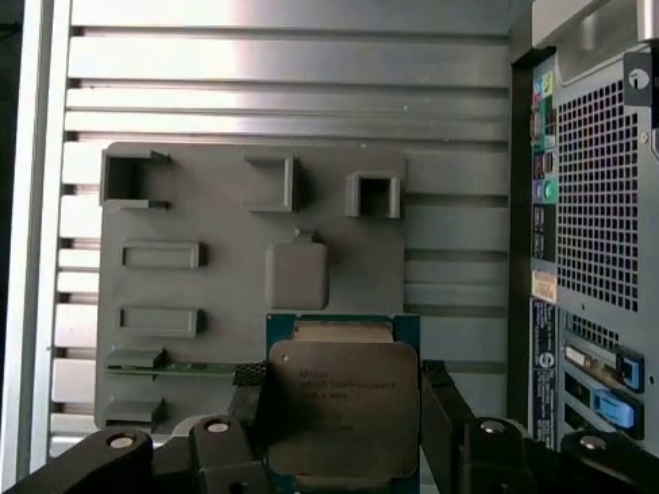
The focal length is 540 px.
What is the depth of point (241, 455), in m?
0.096
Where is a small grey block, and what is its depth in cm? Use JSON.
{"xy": [296, 265], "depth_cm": 24.3}
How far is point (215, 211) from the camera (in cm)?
38.6
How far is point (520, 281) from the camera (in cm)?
36.7
